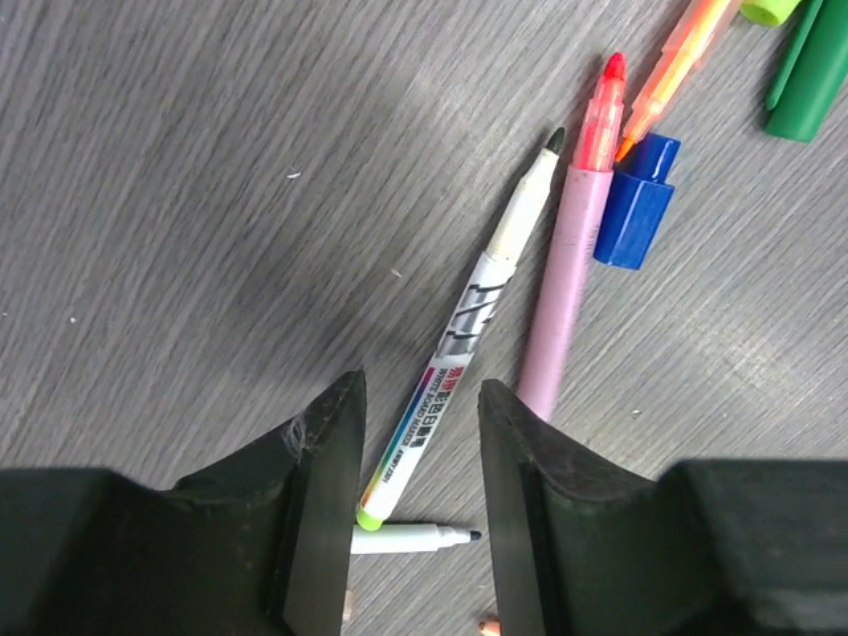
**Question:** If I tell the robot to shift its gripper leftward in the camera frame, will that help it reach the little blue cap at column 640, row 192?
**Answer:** no

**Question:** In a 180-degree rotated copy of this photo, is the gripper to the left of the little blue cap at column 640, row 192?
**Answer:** no

